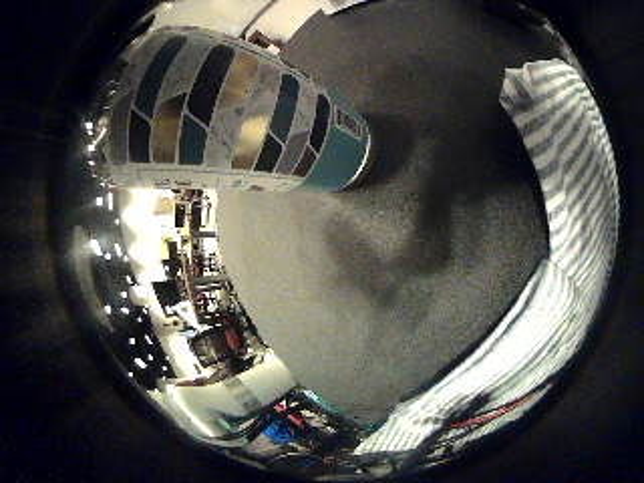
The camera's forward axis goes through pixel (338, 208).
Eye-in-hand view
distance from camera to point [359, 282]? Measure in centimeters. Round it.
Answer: About 10 cm
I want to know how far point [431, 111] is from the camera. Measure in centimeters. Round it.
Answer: About 8 cm
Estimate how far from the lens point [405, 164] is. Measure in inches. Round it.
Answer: About 4 in
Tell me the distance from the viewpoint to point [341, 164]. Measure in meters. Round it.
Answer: About 0.08 m
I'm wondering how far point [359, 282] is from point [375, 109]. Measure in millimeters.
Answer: About 135 mm
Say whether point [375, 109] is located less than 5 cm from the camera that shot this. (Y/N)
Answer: N
